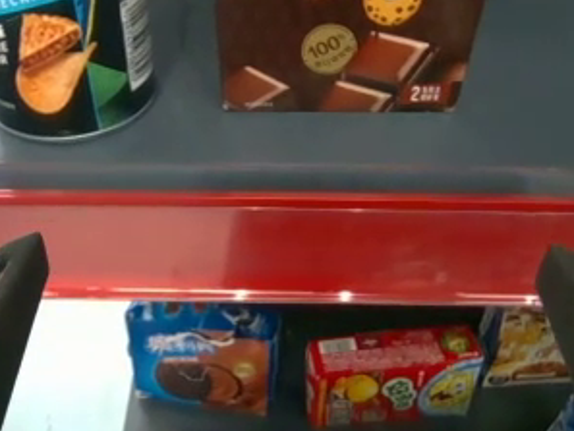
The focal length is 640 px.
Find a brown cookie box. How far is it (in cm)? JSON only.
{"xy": [269, 12], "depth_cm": 20.4}
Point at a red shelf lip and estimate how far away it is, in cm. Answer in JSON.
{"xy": [145, 244], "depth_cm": 21.7}
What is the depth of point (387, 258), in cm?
21.5
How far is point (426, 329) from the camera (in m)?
0.547
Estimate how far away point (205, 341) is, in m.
0.542
